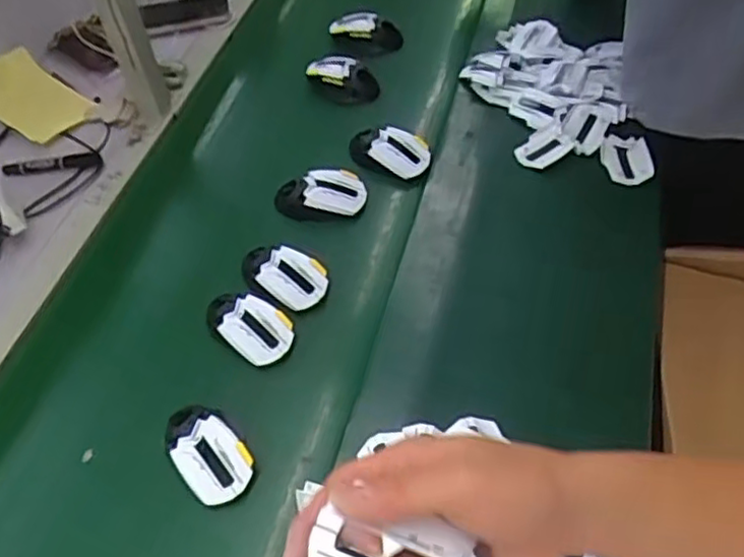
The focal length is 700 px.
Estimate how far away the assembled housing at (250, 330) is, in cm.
79.1
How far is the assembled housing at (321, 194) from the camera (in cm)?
92.3
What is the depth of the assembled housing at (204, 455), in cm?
69.8
